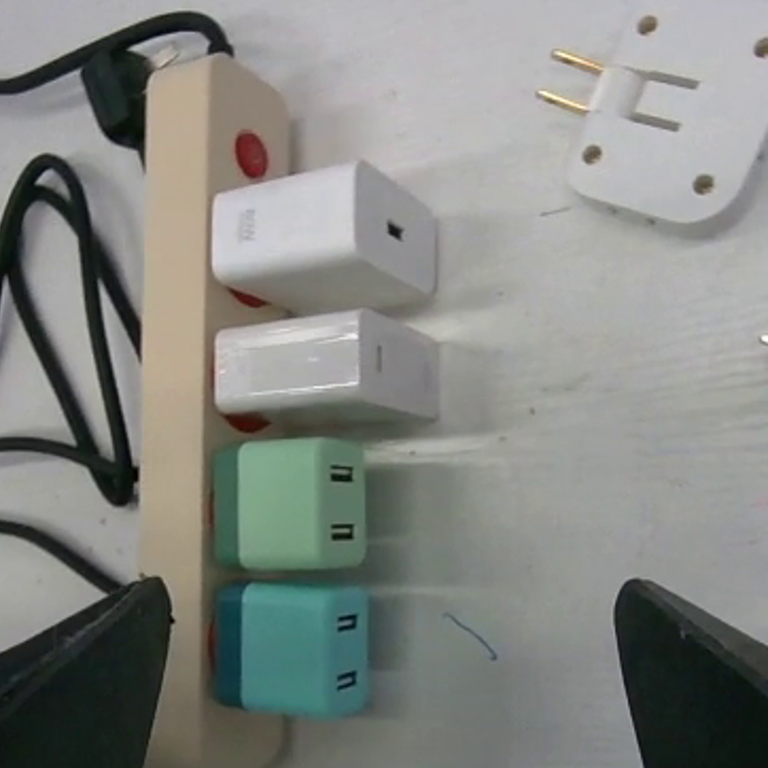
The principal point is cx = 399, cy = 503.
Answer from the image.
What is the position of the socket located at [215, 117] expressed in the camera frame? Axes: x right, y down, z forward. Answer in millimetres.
(-61, -127, 274)

